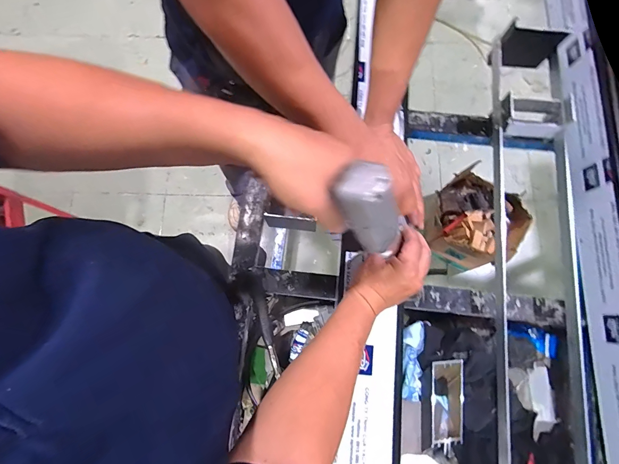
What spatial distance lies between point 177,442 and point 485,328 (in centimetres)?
60.3

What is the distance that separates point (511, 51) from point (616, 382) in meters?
0.599

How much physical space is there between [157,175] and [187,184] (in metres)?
0.133

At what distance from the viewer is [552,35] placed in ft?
1.981

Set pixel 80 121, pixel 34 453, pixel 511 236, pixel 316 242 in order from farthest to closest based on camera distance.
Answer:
1. pixel 316 242
2. pixel 511 236
3. pixel 80 121
4. pixel 34 453

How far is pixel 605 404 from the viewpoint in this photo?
0.530m

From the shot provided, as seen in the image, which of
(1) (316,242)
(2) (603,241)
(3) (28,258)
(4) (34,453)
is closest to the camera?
(4) (34,453)

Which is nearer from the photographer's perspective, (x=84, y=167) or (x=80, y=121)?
(x=80, y=121)

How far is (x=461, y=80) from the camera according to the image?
161.9 centimetres

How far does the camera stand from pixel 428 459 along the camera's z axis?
2.018 ft

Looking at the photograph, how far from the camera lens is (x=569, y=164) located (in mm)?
613

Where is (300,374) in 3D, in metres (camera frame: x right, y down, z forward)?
(-0.011, 0.163, 0.381)

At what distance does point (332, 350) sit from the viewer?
0.398 m

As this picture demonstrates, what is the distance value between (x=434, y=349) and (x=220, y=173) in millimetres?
1182

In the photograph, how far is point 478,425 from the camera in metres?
0.556

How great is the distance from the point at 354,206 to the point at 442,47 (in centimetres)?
176.5

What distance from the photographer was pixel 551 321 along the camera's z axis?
57.0 cm

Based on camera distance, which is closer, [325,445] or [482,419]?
[325,445]

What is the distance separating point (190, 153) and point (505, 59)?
67.5cm

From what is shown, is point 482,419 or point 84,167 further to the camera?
point 482,419

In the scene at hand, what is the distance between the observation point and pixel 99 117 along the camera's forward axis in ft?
0.865

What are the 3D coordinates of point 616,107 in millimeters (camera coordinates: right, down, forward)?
(515, -209, 561)

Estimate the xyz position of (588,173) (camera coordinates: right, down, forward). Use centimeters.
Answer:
(48.1, -10.0, 57.6)
